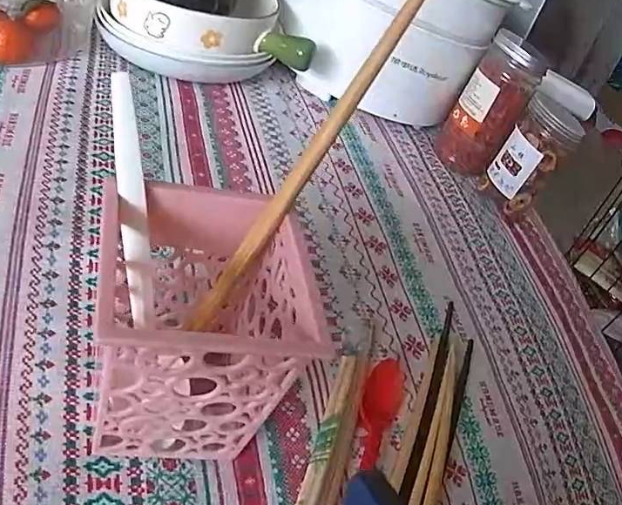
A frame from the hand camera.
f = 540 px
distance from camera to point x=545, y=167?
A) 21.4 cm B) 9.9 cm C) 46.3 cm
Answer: C
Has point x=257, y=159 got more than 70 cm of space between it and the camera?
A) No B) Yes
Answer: A
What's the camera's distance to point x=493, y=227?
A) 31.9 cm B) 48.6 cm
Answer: B
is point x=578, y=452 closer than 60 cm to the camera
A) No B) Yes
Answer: B
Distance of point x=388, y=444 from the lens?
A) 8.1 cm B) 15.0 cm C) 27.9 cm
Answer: C
